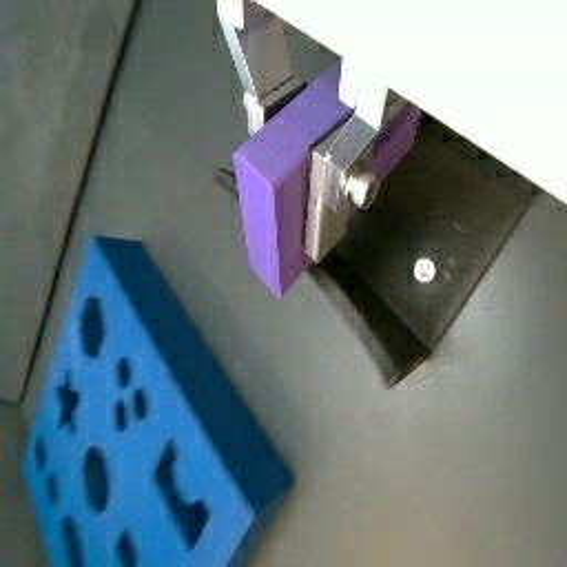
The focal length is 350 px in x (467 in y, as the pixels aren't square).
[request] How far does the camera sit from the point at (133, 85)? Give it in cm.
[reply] About 35.7 cm
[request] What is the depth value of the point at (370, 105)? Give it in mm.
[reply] About 105 mm
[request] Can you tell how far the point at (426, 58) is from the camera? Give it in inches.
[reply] About 2.8 in
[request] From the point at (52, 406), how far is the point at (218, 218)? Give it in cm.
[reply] About 22.3 cm
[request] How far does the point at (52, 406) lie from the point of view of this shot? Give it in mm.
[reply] About 339 mm
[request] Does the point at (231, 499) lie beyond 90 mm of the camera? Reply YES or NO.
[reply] YES
